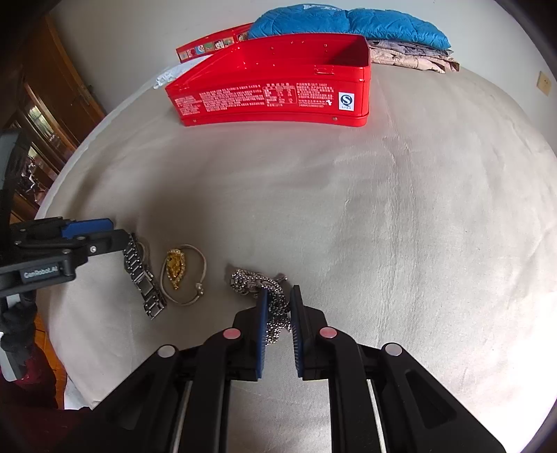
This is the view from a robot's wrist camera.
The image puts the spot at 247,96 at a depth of 0.193 m.
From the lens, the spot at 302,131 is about 0.196 m away.
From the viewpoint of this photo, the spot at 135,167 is 0.234 m away.
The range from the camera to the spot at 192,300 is 0.135 m.
